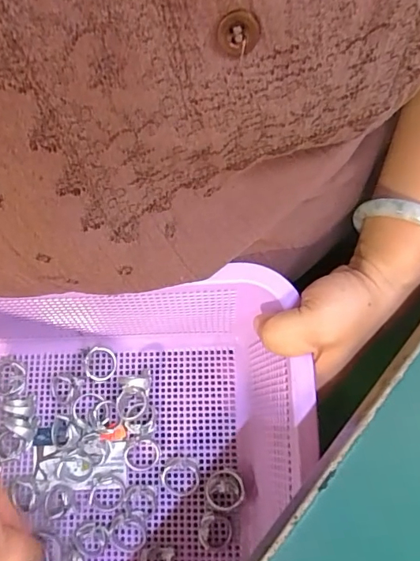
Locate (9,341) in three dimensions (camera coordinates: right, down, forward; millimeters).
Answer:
(-152, 47, 343)

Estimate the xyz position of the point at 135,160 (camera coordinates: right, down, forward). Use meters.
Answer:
(-0.026, -0.041, 0.158)

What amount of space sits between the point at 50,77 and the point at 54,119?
1.2cm

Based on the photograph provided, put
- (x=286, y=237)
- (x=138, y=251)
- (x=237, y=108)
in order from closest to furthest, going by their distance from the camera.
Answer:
(x=237, y=108), (x=138, y=251), (x=286, y=237)

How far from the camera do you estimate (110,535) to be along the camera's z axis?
30.4cm

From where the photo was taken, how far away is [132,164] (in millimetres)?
159

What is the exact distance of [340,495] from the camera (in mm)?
194

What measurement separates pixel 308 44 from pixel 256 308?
0.177 meters

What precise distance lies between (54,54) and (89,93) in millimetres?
13

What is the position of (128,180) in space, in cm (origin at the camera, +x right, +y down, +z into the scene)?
(-2.9, -3.6, 16.5)

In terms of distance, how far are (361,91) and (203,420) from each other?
0.238 metres

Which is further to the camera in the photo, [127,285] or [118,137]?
[127,285]

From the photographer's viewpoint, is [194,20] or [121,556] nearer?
[194,20]

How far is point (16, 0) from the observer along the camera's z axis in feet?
0.383

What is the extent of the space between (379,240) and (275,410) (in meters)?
0.117

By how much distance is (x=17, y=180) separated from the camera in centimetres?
14.7

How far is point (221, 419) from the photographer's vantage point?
12.81 inches

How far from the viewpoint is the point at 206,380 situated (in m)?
0.336

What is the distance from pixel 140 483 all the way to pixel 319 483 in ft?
0.544

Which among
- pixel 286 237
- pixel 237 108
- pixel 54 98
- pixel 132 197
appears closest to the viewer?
pixel 54 98

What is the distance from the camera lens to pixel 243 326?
32.2 cm

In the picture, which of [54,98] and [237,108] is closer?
[54,98]

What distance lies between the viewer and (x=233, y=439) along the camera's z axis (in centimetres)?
32.0
